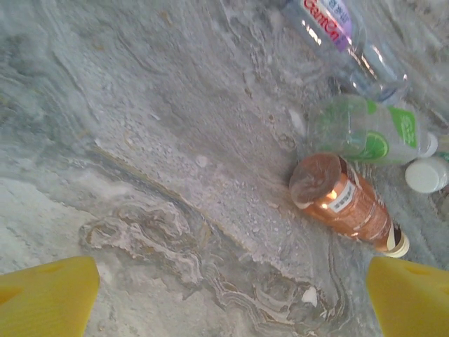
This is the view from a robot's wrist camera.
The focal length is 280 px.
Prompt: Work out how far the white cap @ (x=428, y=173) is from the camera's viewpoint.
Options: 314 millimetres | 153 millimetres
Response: 314 millimetres

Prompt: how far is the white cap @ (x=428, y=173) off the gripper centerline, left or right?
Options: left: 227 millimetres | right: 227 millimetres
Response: right: 227 millimetres

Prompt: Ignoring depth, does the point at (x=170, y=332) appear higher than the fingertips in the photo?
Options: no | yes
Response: no

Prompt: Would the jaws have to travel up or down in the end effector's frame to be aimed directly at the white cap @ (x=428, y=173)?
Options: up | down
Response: down

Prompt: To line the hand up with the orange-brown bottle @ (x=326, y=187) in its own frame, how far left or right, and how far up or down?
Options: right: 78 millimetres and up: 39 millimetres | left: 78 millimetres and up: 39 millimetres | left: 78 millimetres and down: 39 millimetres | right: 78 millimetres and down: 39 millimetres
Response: right: 78 millimetres and down: 39 millimetres

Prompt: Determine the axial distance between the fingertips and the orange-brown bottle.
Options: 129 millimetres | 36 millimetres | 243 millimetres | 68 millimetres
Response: 129 millimetres

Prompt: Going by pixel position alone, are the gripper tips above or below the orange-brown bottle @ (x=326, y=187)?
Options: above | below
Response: below

